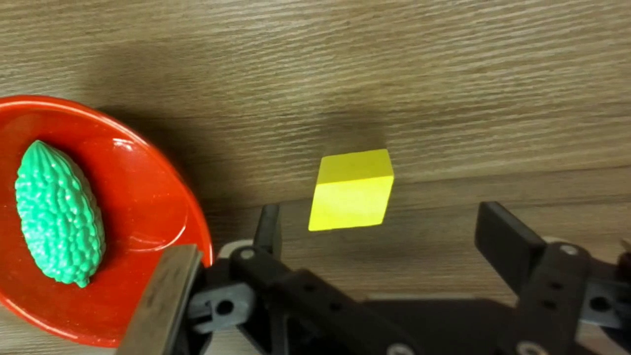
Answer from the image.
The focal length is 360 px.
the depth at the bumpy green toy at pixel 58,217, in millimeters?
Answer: 211 mm.
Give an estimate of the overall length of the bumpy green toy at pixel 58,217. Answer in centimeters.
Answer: 9.8 cm.
